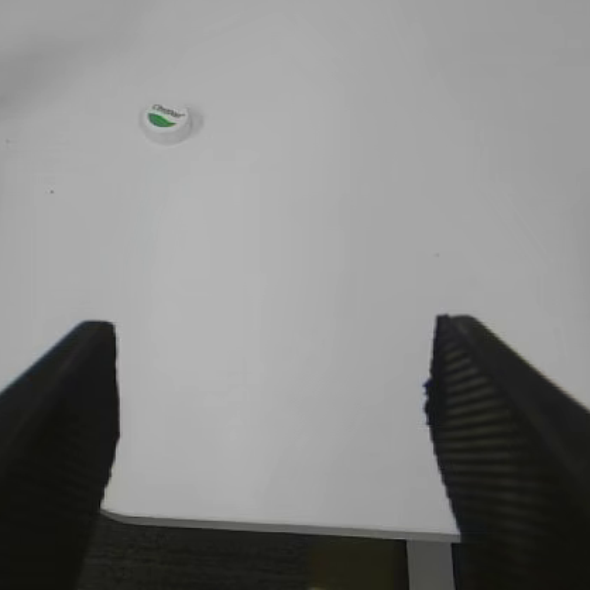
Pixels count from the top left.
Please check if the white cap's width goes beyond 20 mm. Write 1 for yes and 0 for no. 1
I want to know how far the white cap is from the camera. 483 mm.
